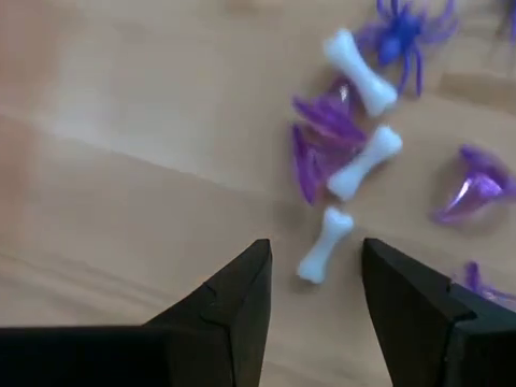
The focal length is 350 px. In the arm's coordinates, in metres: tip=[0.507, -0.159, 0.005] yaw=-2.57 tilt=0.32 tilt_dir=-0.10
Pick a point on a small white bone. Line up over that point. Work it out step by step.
Small white bone: at (339, 224)
Going straight down, the gripper lands at: (325, 248)
Error right in the picture ≈ 0.005 m
Error up in the picture ≈ 0.009 m
Picture right, in the arm's axes = (cos(yaw), sin(yaw)) = (cos(-2.57), sin(-2.57)) = (-0.841, -0.541)
Picture up, in the arm's axes = (-sin(yaw), cos(yaw)) = (0.541, -0.841)
Move = error right × picture right + error up × picture up = 0.005 × (-0.841, -0.541) + 0.009 × (0.541, -0.841) = (0.001, -0.010) m
New position = tip + move = (0.507, -0.159) + (0.001, -0.010) = (0.508, -0.169) m
Distance to move = √(0.001² + (-0.010)²) = 0.010 m
Already lined up (within 0.02 m)? 0.010 < 0.02, so yes
